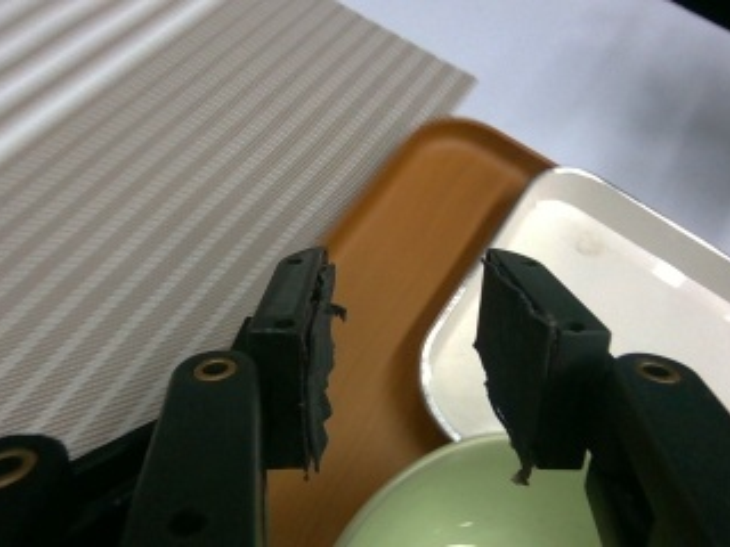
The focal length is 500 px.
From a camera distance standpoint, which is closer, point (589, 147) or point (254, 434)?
point (254, 434)

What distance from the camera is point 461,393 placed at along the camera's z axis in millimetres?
204

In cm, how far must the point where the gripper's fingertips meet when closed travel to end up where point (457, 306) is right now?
10.9

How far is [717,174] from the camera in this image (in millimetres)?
290

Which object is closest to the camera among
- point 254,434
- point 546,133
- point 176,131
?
point 254,434

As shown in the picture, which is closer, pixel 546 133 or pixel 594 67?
pixel 546 133

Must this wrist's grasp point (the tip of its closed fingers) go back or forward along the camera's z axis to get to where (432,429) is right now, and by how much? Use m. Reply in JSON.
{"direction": "forward", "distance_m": 0.082}

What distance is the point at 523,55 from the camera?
0.31 m

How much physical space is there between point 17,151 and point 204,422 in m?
0.22

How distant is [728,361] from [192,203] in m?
0.26

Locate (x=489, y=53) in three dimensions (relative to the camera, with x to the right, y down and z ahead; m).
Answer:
(0.076, -0.136, 0.305)

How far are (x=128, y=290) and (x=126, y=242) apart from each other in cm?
2.3

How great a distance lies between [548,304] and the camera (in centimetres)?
8.1

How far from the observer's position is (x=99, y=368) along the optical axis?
18.6 centimetres

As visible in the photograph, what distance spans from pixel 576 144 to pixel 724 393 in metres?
0.15

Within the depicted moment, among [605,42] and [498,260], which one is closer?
[498,260]

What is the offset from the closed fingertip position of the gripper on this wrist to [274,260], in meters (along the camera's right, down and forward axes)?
(-0.048, -0.013, 0.105)

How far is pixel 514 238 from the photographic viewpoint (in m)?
0.24

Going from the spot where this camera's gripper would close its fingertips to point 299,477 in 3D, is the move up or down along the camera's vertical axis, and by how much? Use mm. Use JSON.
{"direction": "down", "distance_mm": 67}

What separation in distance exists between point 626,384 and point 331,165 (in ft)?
0.65

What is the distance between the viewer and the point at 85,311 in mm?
195

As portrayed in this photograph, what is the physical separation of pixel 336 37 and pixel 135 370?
0.703ft

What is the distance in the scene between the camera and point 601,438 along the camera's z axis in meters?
0.07

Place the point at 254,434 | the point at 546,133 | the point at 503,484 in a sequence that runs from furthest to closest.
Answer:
the point at 546,133, the point at 503,484, the point at 254,434

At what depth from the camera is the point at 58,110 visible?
23.4 cm

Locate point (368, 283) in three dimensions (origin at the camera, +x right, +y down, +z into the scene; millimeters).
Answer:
(1, 5, 218)

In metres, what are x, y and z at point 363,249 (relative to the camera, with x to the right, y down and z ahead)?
(-0.001, -0.011, 0.226)
